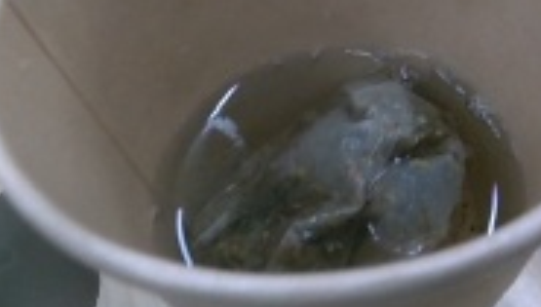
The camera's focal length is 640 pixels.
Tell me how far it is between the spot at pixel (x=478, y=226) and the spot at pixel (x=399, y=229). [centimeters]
about 1.2 cm
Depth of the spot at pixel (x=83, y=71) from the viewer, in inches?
about 3.5 in
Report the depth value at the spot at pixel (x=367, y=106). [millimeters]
about 104 mm
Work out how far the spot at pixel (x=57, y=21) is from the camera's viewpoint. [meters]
about 0.083 m
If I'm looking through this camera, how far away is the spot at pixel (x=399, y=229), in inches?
about 3.8 in
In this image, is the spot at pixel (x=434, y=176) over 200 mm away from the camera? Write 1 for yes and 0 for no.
0
